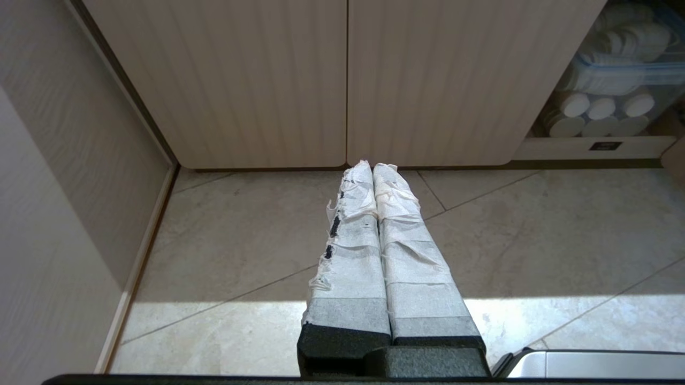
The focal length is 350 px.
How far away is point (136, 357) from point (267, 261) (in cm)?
30.8

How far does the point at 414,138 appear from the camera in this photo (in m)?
0.80

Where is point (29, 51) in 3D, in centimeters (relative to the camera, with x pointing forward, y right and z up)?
(50.8, -46.0, 21.3)

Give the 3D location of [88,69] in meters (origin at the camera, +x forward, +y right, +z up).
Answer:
(0.620, -0.457, 0.227)

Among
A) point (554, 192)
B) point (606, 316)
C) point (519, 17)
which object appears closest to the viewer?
point (519, 17)

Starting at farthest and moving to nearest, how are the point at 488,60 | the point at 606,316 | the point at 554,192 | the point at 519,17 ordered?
the point at 554,192 > the point at 606,316 > the point at 488,60 > the point at 519,17

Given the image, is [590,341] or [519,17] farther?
[590,341]

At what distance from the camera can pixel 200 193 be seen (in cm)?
89.6

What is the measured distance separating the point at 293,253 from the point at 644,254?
31.60 inches

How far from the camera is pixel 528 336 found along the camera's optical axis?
2.270ft

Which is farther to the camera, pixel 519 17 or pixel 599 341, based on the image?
pixel 599 341

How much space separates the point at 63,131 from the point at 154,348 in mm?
428

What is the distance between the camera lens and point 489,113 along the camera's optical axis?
0.74m

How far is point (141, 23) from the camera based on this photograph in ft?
1.87

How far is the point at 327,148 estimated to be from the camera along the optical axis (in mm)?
822

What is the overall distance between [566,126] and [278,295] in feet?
2.61

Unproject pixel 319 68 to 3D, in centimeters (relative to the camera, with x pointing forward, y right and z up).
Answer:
(63.9, -4.5, 23.4)

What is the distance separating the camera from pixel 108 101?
0.68 m

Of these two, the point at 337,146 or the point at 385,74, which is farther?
the point at 337,146

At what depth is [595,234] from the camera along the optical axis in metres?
0.83

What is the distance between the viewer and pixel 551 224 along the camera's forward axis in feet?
2.77

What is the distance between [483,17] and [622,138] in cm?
55.5

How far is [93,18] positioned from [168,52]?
0.12 meters
